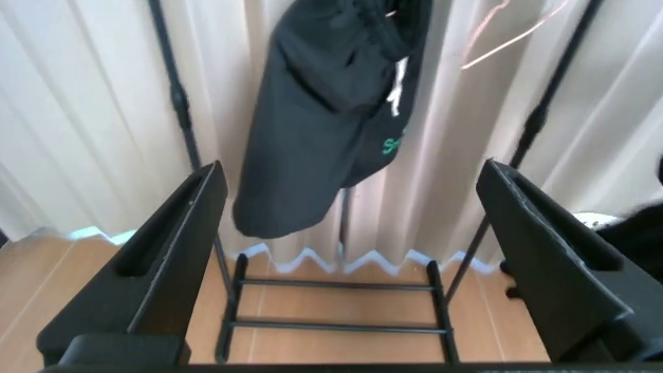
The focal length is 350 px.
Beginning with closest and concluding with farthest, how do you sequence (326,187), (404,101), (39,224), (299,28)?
(299,28)
(326,187)
(404,101)
(39,224)

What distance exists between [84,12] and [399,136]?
2.622 feet

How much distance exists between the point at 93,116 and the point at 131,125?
118 millimetres

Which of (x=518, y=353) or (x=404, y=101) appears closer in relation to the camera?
(x=404, y=101)

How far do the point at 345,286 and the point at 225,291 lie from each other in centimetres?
45.0

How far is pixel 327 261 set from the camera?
1.36 meters

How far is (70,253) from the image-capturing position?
4.635 feet

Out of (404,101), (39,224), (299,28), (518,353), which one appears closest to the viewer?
(299,28)

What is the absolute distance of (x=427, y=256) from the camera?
55.02 inches

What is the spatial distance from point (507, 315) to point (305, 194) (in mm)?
1044

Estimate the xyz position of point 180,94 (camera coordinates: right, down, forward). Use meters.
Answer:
(-0.302, -0.184, 0.689)

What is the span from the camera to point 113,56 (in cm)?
86.0

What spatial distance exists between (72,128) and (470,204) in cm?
126.9

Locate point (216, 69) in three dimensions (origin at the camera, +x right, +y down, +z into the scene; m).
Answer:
(-0.289, -0.295, 0.866)

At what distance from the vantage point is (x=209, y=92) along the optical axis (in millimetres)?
912

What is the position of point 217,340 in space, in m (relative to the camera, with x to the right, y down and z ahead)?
(-0.385, 0.519, 1.164)

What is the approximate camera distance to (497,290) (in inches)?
52.94

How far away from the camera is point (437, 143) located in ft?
3.30

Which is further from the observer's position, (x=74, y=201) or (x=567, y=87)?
(x=74, y=201)

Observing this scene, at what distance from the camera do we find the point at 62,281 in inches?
51.83

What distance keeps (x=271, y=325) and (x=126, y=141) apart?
0.77m

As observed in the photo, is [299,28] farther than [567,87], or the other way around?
[567,87]

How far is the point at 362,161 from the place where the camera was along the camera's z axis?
2.705ft
